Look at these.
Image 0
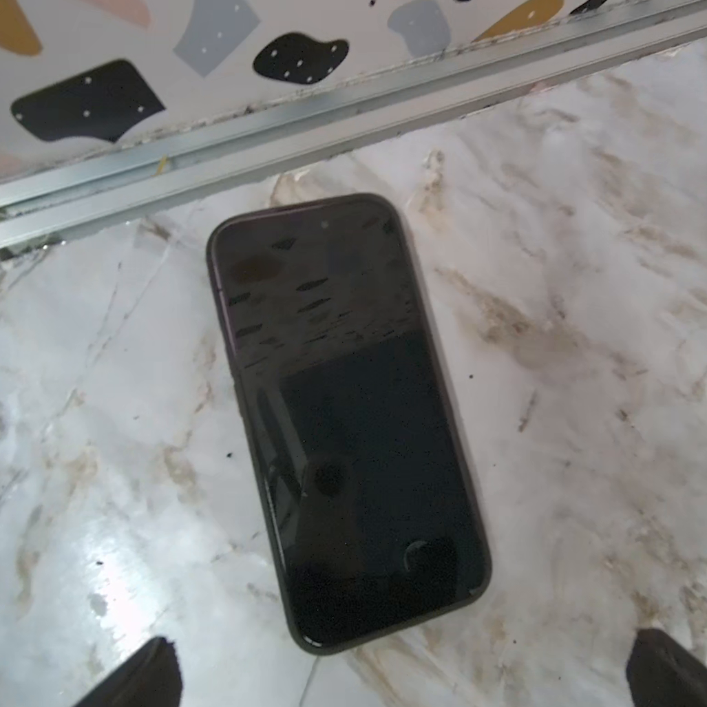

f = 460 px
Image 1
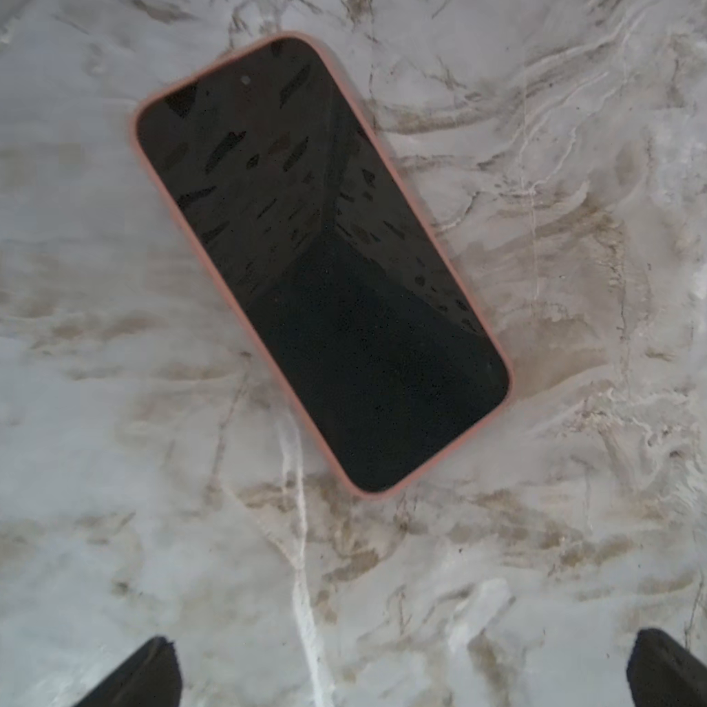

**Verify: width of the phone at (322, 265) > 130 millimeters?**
no

